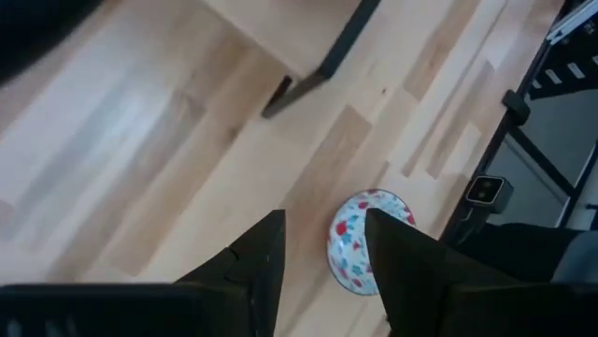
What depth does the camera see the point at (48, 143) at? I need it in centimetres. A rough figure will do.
I'd estimate 29 centimetres.
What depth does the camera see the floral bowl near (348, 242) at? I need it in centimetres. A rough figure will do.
I'd estimate 35 centimetres.
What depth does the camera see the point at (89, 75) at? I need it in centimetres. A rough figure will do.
I'd estimate 30 centimetres.
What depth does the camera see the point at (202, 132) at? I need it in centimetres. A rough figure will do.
I'd estimate 33 centimetres.
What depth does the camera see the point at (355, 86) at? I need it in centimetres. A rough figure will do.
I'd estimate 40 centimetres.
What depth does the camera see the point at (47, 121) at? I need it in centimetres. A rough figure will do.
I'd estimate 29 centimetres.
